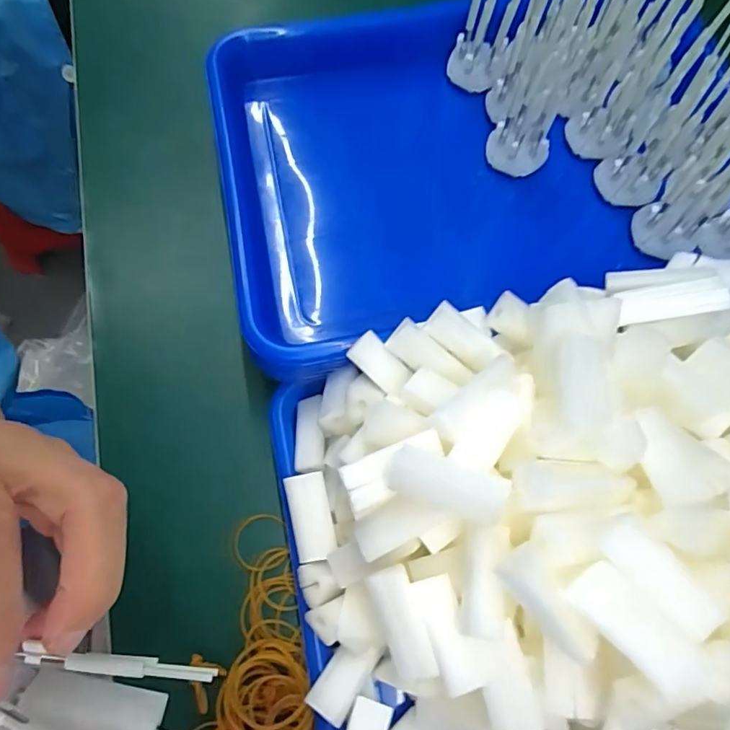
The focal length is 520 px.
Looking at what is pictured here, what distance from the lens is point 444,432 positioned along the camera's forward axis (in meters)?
0.22

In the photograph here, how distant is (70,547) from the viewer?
132 millimetres

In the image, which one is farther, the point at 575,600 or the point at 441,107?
the point at 441,107

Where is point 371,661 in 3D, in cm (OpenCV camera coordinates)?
(0.3, 14.6, 23.7)

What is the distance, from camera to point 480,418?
0.23 meters

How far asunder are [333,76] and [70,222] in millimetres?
799

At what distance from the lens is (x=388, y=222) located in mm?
482

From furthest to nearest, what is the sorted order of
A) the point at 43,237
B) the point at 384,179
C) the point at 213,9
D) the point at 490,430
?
the point at 43,237 > the point at 213,9 > the point at 384,179 > the point at 490,430

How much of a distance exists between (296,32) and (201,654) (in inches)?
15.95

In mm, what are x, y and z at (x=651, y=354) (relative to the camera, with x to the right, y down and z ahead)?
(123, -1, 243)

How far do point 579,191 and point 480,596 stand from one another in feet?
0.98

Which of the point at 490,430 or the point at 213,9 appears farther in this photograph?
the point at 213,9

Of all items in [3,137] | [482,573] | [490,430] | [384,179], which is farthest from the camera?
[3,137]

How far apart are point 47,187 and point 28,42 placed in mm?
255

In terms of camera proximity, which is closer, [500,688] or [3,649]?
[3,649]

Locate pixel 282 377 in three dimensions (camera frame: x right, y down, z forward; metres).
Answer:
(-0.048, 0.010, 0.295)

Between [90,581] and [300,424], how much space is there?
6.63 inches

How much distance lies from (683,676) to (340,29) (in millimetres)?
411

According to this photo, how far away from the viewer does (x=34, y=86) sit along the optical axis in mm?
755

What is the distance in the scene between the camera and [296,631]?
267mm

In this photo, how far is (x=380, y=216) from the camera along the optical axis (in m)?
0.48

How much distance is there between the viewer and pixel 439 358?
0.26 metres

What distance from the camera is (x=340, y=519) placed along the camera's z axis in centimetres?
26.1
